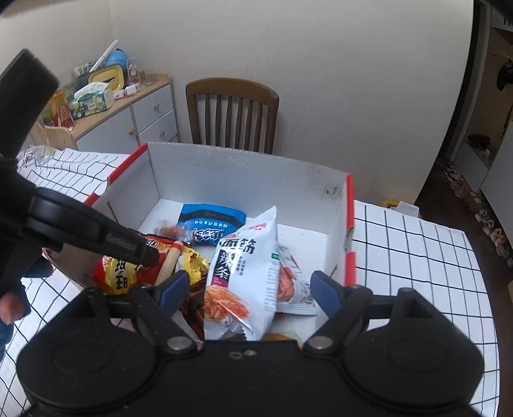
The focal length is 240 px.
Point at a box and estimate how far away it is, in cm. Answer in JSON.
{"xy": [148, 189], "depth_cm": 33.5}
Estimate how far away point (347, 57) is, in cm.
70.2
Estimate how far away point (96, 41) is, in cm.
70.0
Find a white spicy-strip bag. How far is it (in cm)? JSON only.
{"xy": [241, 290], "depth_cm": 18.9}
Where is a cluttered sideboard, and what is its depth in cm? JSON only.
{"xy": [141, 117], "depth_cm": 81.2}
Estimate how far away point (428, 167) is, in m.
0.895
